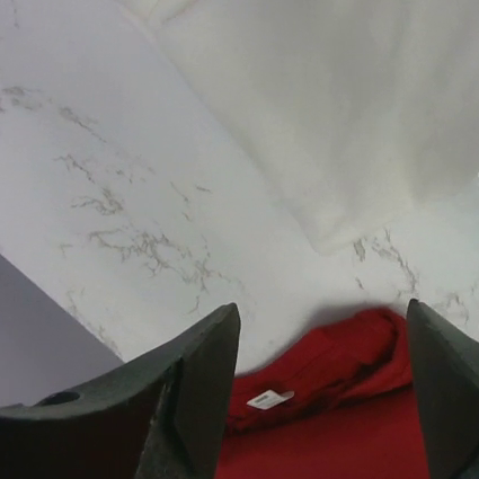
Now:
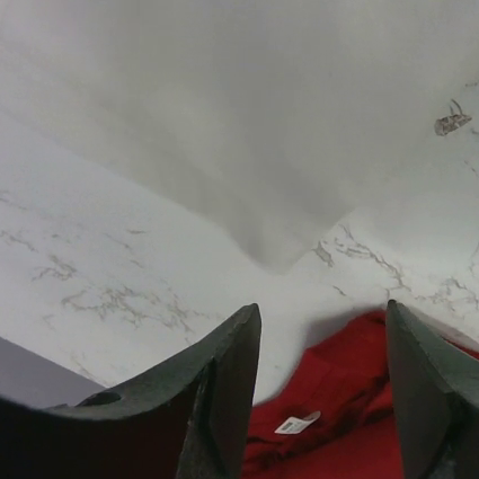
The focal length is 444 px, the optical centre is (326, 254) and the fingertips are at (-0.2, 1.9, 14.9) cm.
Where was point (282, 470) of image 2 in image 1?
[237, 445]
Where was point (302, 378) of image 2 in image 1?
[293, 355]
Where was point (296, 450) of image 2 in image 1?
[255, 427]
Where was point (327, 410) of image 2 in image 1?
[305, 390]
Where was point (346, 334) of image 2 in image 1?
[356, 321]
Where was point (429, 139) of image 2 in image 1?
out of view
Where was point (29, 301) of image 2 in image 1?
[56, 227]
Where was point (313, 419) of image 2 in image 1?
[288, 397]
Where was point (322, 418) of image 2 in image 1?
[295, 398]
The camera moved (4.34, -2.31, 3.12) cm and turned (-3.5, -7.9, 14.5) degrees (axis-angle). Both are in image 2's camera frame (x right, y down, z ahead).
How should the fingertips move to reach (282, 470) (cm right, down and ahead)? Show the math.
Match in image 1: (237, 445)
Lens distortion: small
Without the rotation = (237, 445) rotated by (3.5, 7.9, -14.5) degrees = (345, 420)
Disparity in x = 345 - 282 = 63 px
Pixels from centre = 345 - 326 = 19 px
Depth = (focal length · move right - pixels from centre · move ahead) / disparity = (444 · 4.34 - 19 · 3.12) / 63 = (1926.96 - 59.28) / 63 = 1867.68 / 63 = 29.6 cm
Right of the camera ≈ -3.0 cm
Down from the camera ≈ 14.6 cm
From the fingertips = (right, down, depth) - fingertips = (-3.0, 14.6, 29.6) - (-0.2, 1.9, 14.9) = (-2.8, 12.7, 14.7) cm
Is that point where the fingertips would close? no
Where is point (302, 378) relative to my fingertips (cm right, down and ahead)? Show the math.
Match in image 1: (293, 355)
Lens distortion: small
Without the rotation = (293, 355) rotated by (3.5, 7.9, -14.5) degrees = (376, 325)
Disparity in x = 376 - 302 = 74 px
Pixels from centre = 376 - 326 = 50 px
Depth = (focal length · move right - pixels from centre · move ahead) / disparity = (444 · 4.34 - 50 · 3.12) / 74 = (1926.96 - 156) / 74 = 1770.96 / 74 = 23.9 cm
Right of the camera = (x - centre x) · depth / focal length = (302 - 326) · 23.9 / 444 = -1.3 cm
Down from the camera = (y - centre y) · depth / focal length = (378 - 254) · 23.9 / 444 = 6.7 cm
From the fingertips = (right, down, depth) - fingertips = (-1.3, 6.7, 23.9) - (-0.2, 1.9, 14.9) = (-1.1, 4.8, 9.0) cm
Is that point where the fingertips would close? no
